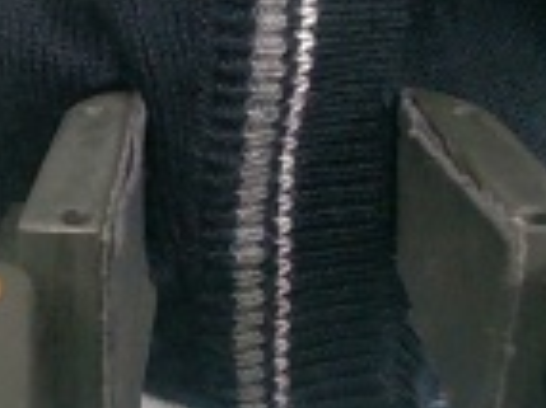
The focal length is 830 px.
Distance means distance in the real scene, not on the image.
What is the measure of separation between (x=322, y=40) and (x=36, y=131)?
0.036 meters

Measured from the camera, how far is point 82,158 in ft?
0.269

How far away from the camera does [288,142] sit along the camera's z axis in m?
0.097

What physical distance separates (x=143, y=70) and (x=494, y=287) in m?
0.046

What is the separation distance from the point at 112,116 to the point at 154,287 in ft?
0.071

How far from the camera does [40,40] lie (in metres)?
0.095

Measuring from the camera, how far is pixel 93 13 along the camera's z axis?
0.097 metres

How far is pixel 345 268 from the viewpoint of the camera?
10.4 centimetres

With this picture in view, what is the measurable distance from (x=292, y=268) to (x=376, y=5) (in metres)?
0.034

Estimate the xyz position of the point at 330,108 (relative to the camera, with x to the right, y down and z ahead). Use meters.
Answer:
(0.006, -0.011, 0.098)

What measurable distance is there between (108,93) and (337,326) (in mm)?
42

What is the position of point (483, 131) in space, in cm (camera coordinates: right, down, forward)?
(2.2, -0.8, 9.0)

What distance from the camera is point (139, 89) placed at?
0.097m

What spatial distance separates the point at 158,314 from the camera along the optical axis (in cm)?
10.4

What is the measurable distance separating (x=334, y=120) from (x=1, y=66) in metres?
0.040

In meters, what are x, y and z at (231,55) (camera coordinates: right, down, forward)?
(-0.005, -0.017, 0.095)

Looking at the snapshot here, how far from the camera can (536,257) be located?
0.072 metres

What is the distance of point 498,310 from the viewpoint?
0.074 m
